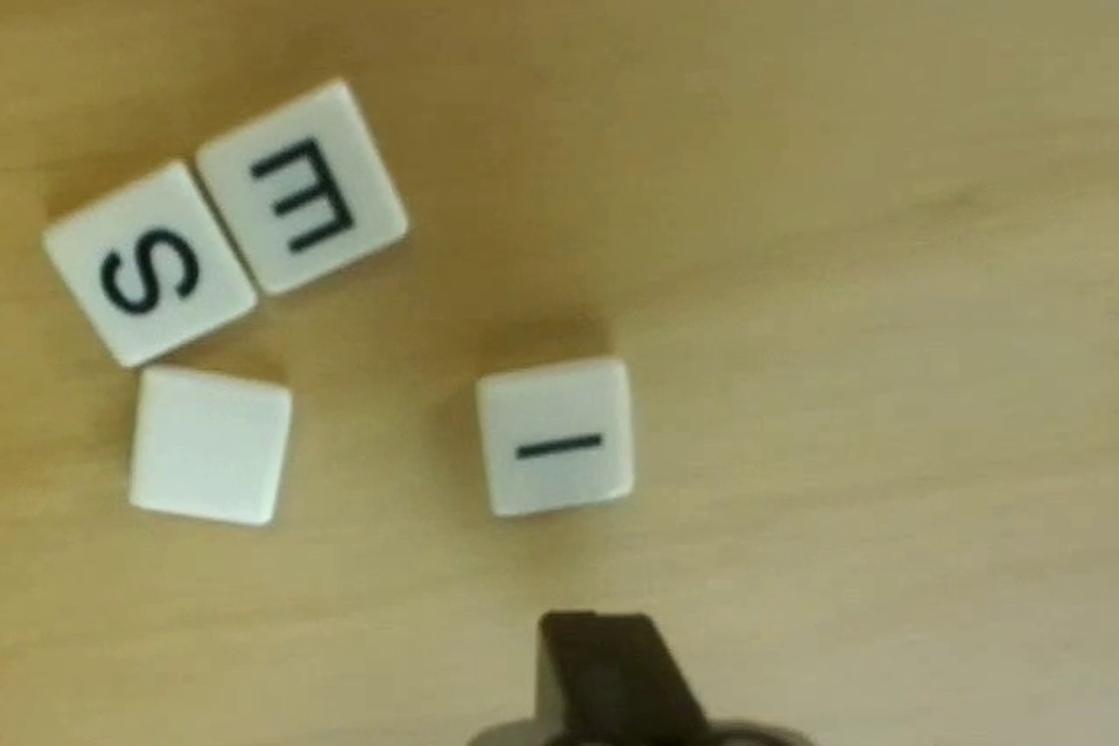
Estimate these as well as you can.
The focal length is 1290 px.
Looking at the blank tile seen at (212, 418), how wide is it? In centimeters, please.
1.8 centimeters.

